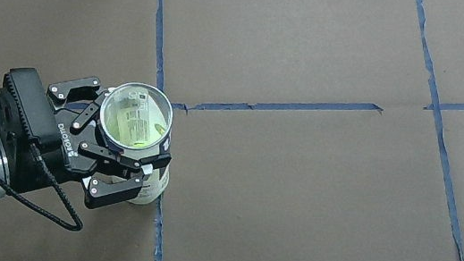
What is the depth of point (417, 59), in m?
0.932
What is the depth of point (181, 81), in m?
0.911
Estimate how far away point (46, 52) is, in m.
0.931
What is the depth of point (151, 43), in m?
0.935
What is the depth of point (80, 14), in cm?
95.1
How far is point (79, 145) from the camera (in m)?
0.649
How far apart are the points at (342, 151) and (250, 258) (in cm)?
20.5
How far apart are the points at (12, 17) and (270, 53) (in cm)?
39.1
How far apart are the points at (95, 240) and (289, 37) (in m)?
0.421
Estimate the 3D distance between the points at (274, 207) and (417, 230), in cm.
19.0
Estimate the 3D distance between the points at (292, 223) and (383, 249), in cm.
12.3
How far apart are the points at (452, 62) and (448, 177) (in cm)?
18.9
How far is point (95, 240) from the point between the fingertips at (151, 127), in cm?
20.4
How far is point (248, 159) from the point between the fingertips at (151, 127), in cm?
21.3
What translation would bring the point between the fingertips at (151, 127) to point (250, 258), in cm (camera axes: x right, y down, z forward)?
12.6, 16.2, 12.0
